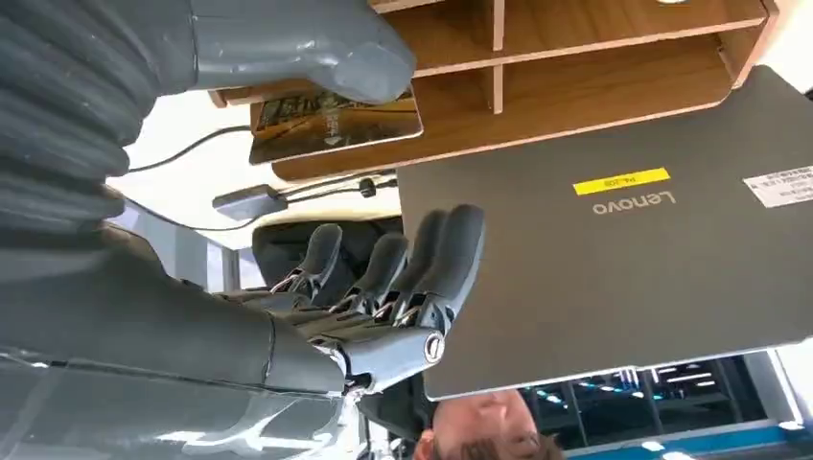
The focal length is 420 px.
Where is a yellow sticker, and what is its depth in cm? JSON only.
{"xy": [647, 176], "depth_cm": 34.4}
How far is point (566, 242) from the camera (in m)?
0.323
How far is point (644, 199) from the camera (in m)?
0.332
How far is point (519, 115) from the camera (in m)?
0.178
